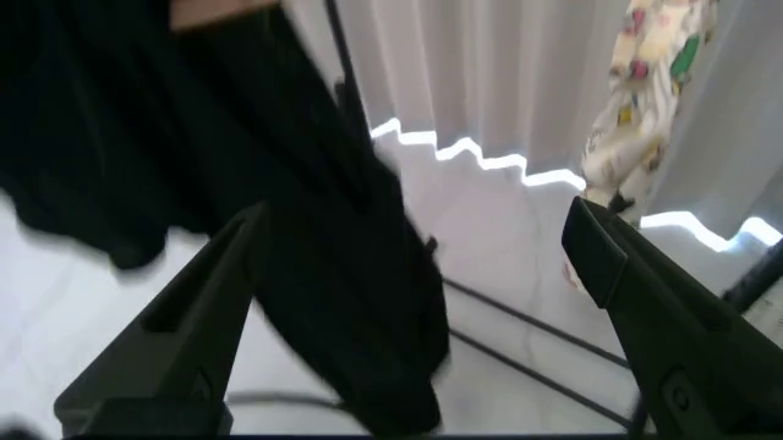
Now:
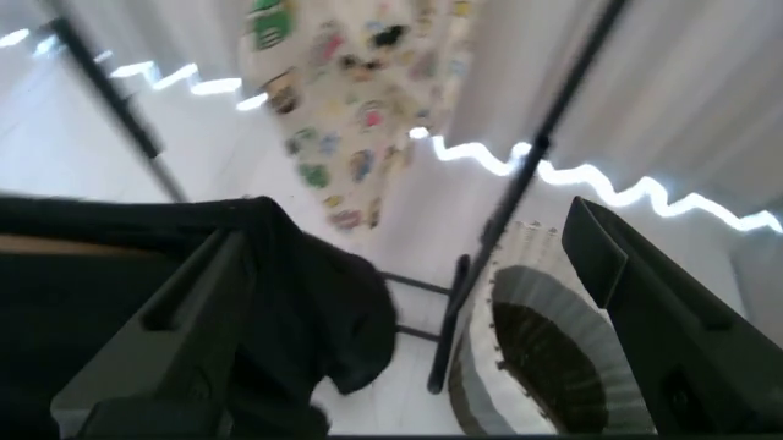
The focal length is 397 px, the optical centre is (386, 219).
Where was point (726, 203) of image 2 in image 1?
out of view
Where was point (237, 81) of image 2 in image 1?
[436, 134]
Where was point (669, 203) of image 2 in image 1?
out of view
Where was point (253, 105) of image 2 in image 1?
[447, 156]
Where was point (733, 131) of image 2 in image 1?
out of view
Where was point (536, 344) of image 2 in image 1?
out of view
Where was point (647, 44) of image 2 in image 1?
out of view
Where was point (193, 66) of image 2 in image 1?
[400, 121]
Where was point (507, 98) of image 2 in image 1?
[740, 160]
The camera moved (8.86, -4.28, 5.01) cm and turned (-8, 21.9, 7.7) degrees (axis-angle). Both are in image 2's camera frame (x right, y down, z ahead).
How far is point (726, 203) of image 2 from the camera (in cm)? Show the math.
Match in image 1: out of view, so can't triangulate
Depth by eye: about 134.3 cm
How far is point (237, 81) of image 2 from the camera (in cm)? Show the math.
Match in image 1: (436, 134)
Lens distortion: small
Corrected for the turn = (436, 134) rotated by (8, -21.9, -7.7) degrees = (264, 74)
Disparity in x = 264 - 237 = 27 px
Pixels from centre = 264 - 386 = -122 px
Depth = (focal length * move right - pixels from centre * move ahead) / disparity = (397 * 8.86 - (-122) * 5.01) / 27 = (3517.42 - (-611.22)) / 27 = 4128.64 / 27 = 152.9 cm
